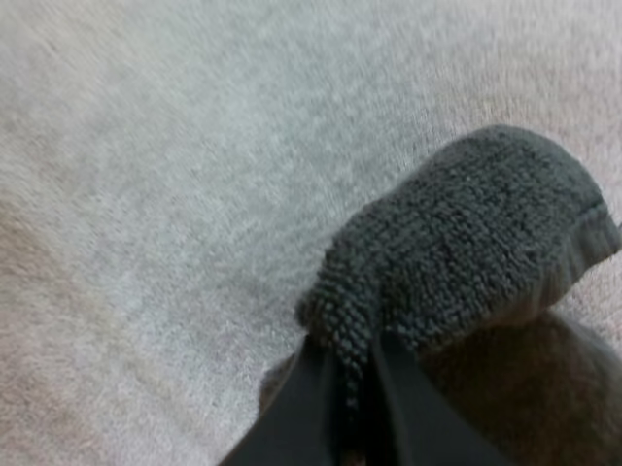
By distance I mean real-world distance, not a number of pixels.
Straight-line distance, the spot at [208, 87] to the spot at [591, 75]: 18.0 cm.
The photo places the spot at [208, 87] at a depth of 29.1 cm.
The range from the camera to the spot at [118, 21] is 29.5 cm.
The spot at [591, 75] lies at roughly 27.4 cm from the camera.
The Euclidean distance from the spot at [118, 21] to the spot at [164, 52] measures 2.9 cm.
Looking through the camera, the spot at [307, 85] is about 29.2 cm away.
